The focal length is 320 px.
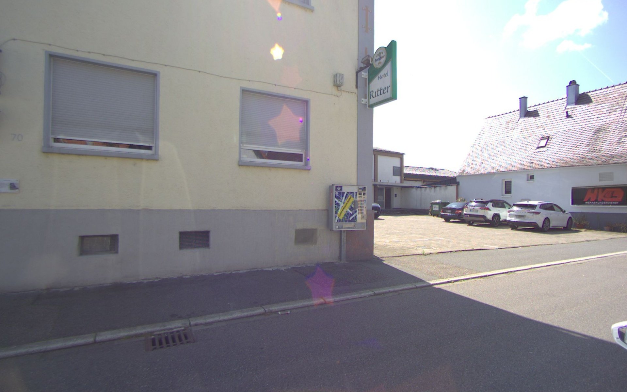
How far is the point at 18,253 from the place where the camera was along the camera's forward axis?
5070mm

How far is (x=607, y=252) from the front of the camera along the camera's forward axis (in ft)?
34.0

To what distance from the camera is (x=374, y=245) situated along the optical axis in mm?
10275

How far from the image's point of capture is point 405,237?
12245 mm

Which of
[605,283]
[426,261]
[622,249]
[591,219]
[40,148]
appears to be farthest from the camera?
[591,219]

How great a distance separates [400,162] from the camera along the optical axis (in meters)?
34.2

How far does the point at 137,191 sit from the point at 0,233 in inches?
77.0

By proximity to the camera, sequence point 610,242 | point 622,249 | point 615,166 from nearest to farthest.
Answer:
point 622,249 → point 610,242 → point 615,166

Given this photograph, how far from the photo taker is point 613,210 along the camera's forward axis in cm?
1849

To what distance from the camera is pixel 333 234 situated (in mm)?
7882

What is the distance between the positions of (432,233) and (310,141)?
8783 millimetres

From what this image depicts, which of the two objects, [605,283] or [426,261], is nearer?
[605,283]

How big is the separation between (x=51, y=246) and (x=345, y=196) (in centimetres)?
559

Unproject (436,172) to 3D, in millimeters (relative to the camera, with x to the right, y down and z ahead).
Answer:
(15301, -3120, 40676)

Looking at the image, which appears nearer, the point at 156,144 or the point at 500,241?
the point at 156,144

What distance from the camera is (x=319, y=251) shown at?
7692 millimetres

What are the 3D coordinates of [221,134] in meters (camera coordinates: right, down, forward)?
(-1.94, -1.26, 6.61)

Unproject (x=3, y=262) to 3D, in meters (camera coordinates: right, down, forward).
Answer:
(-4.84, 0.95, 4.98)

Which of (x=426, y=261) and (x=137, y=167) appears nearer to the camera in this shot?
(x=137, y=167)

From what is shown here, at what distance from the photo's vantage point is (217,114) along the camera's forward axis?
659 cm

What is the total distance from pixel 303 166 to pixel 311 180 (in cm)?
41

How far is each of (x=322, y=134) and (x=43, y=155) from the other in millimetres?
5323

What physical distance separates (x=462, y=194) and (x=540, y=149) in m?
6.54
